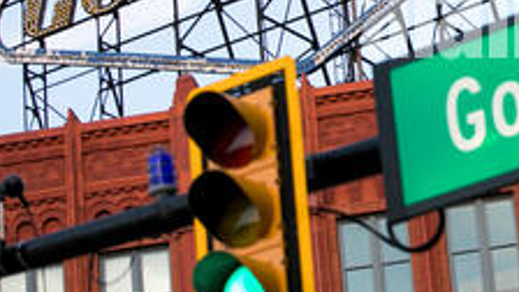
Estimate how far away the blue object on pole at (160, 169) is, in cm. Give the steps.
Edge pixels: (159, 147), (163, 196)
True size ≈ 24.3 cm
Size in pixels = √((163 − 159)² + (196 − 147)²) = 49 px
Focal length ≈ 2030 px
Depth = focal length × true size ÷ size in pixels = 2030 × 24.3 ÷ 49 = 1006.7 cm
